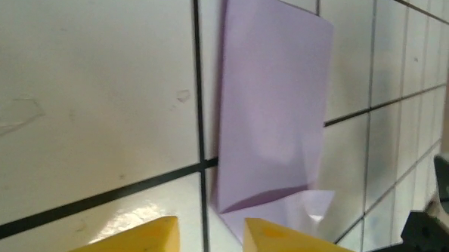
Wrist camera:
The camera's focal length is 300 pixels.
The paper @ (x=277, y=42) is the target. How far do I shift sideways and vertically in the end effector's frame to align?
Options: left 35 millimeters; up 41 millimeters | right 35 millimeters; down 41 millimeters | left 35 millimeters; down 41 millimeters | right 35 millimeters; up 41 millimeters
right 35 millimeters; up 41 millimeters
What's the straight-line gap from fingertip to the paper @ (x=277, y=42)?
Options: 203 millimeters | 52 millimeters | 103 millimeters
103 millimeters
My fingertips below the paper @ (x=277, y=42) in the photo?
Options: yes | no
yes
